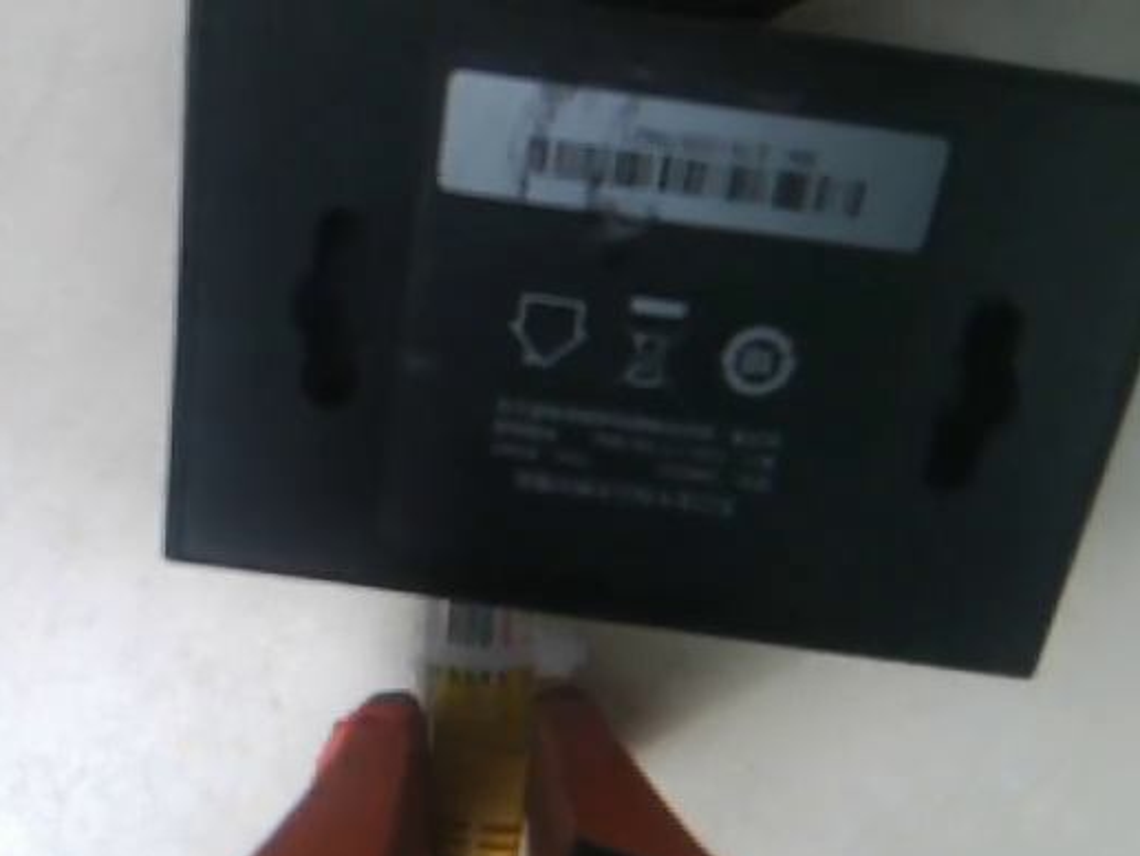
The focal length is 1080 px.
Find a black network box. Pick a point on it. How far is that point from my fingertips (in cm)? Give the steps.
Where the fingertips would meet: pixel (483, 770), depth ≈ 12.0 cm
Black network box: pixel (649, 398), depth ≈ 9.3 cm
Forward = object depth - fingertip depth = 9.3 - 12.0 = -2.7 cm
Right of the fingertips ≈ 1.4 cm
Down from the fingertips ≈ -3.9 cm
Total distance = sqrt(forward^2 + right^2 + down^2) = sqrt((-2.7)^2 + 1.4^2 + (-3.9)^2) = 4.9 cm
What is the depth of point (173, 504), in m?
0.098
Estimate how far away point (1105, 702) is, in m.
0.128
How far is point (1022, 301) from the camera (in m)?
0.089
